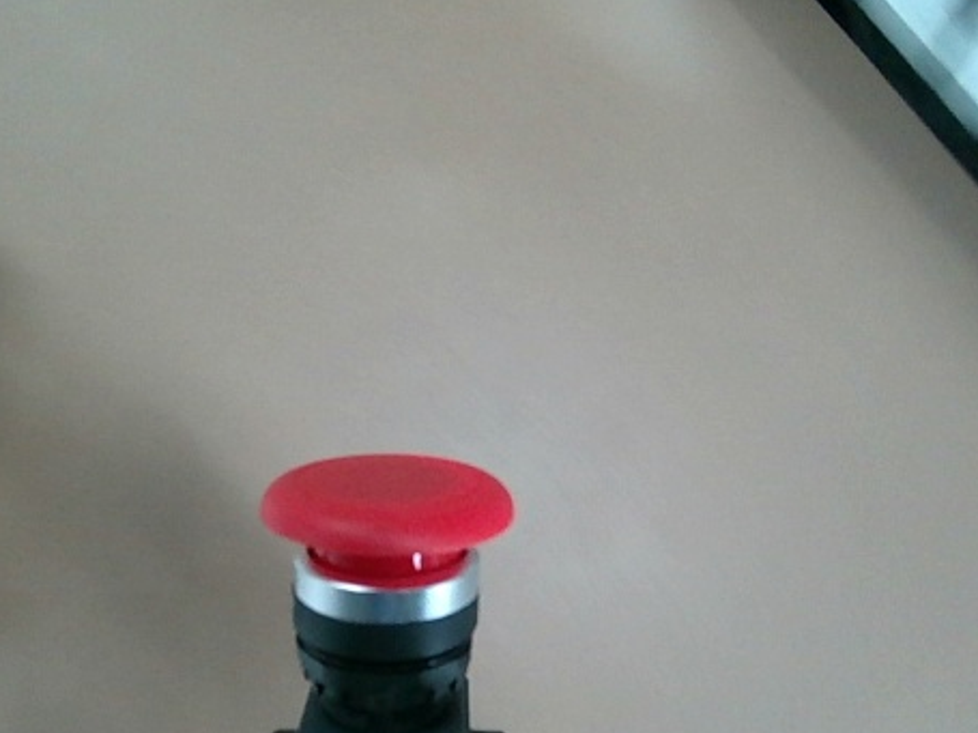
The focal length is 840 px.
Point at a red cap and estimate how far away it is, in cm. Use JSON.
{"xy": [383, 521], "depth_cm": 12.0}
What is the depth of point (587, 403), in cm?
46.6
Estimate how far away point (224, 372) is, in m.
0.454
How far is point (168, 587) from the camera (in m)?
0.456
